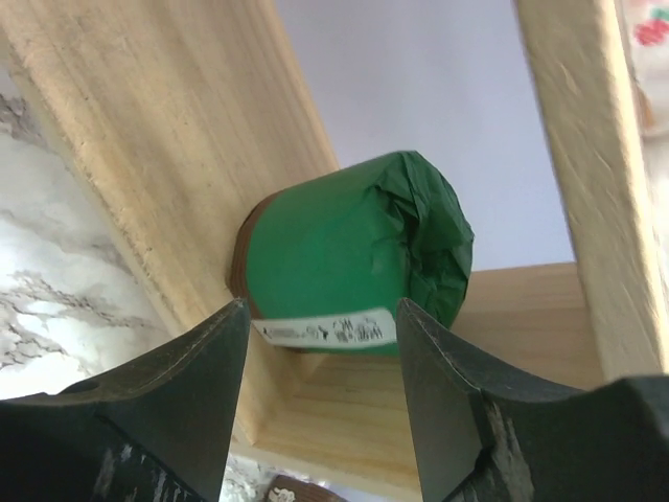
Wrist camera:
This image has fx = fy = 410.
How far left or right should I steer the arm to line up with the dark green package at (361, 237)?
1.8 cm to the right.
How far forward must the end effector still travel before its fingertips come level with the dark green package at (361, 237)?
Roughly 5.2 cm.
